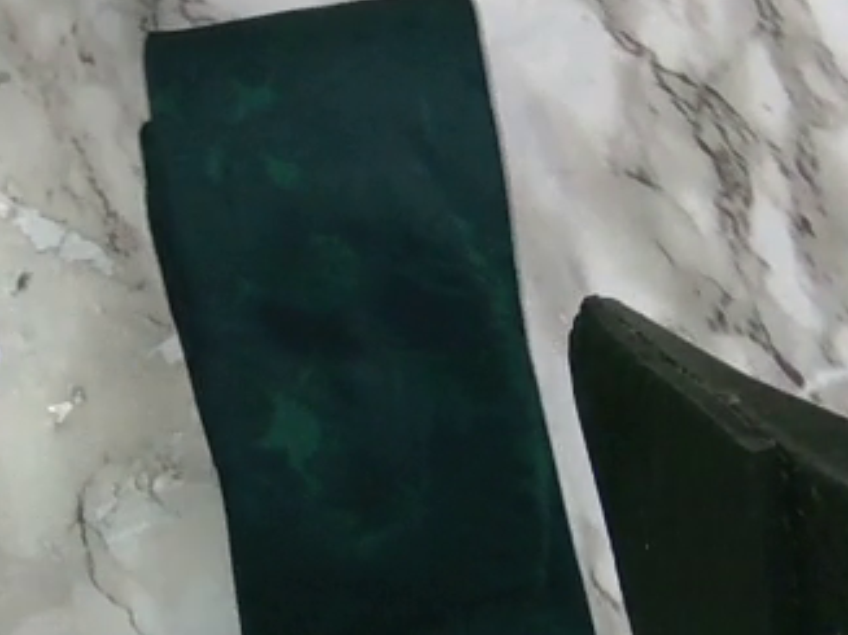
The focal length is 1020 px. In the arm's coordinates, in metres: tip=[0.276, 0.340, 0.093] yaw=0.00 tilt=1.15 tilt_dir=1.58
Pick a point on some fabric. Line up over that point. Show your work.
Fabric: pixel (330, 213)
Spot straight below the gripper: (283, 347)
Error right in the image ≈ 0.009 m
Error up in the image ≈ 0.022 m
Image right, in the arm's axes = (cos(yaw), sin(yaw)) = (cos(0.00), sin(0.00)) = (1.000, 0.000)
Image up, in the arm's axes = (-sin(yaw), cos(yaw)) = (0.000, 1.000)
Move = error right × image right + error up × image up = 0.009 × (1.000, 0.000) + 0.022 × (0.000, 1.000) = (0.009, 0.022) m
Target = tip + move = (0.276, 0.340) + (0.009, 0.022) = (0.285, 0.362) m
Distance to move = √(0.009² + 0.022²) = 0.024 m
Lined up before moving (within 0.02 m)? 0.024 ≥ 0.02, so no
